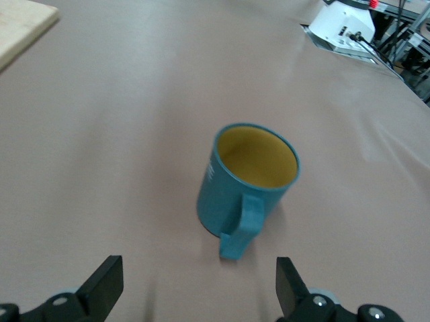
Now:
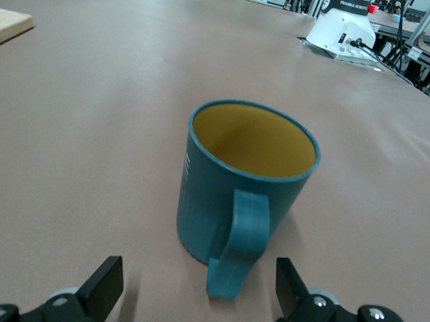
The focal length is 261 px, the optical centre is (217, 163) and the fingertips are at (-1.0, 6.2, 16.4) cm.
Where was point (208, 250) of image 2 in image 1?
[220, 228]
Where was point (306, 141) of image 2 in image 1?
[292, 157]
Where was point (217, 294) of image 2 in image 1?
[227, 256]
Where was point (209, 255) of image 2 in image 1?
[221, 231]
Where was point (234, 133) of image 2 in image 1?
[243, 145]
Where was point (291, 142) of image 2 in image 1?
[283, 155]
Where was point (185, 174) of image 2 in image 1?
[208, 177]
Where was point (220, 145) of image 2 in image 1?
[230, 153]
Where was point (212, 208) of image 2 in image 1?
[226, 203]
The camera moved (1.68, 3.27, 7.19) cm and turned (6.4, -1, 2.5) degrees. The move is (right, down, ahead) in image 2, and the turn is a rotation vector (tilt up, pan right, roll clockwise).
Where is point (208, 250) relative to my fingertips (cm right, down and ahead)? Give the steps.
Same point in image 1: (220, 228)
Lens distortion: small
Corrected for the turn = (220, 228) rotated by (-6.4, 1, -2.5) degrees = (228, 260)
Disparity in x = 228 - 208 = 20 px
Pixels from centre = 228 - 217 = 11 px
Depth = (focal length * move right - pixels from centre * move ahead) / disparity = (261 * 1.68 - 11 * 7.19) / 20 = (438.48 - 79.09) / 20 = 359.39 / 20 = 18.0 cm
Right of the camera = (x - centre x) * depth / focal length = (208 - 217) * 18.0 / 261 = -0.6 cm
Down from the camera = (y - centre y) * depth / focal length = (250 - 163) * 18.0 / 261 = 6.0 cm
From the fingertips = (right, down, depth) - fingertips = (-0.6, 6.0, 18.0) - (-1.0, 6.2, 16.4) = (0.4, -0.2, 1.6) cm
If I closed now, would that point be between the fingertips? maybe
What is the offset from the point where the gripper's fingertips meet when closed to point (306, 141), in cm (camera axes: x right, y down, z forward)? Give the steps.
Same point in image 1: (292, 157)
Lens distortion: small
Corrected for the turn = (292, 157) rotated by (-6.4, 1, -2.5) degrees = (297, 183)
Disparity in y = 183 - 141 = 42 px
Pixels from centre = 183 - 163 = 20 px
Depth = (focal length * move down - pixels from centre * move ahead) / disparity = (261 * 3.27 - 20 * 7.19) / 42 = (853.47 - 143.8) / 42 = 709.67 / 42 = 16.9 cm
Right of the camera = (x - centre x) * depth / focal length = (306 - 217) * 16.9 / 261 = 5.8 cm
Down from the camera = (y - centre y) * depth / focal length = (141 - 163) * 16.9 / 261 = -1.4 cm
From the fingertips = (right, down, depth) - fingertips = (5.8, -1.4, 16.9) - (-1.0, 6.2, 16.4) = (6.8, -7.6, 0.5) cm
If I closed now, would that point be between the fingertips? no
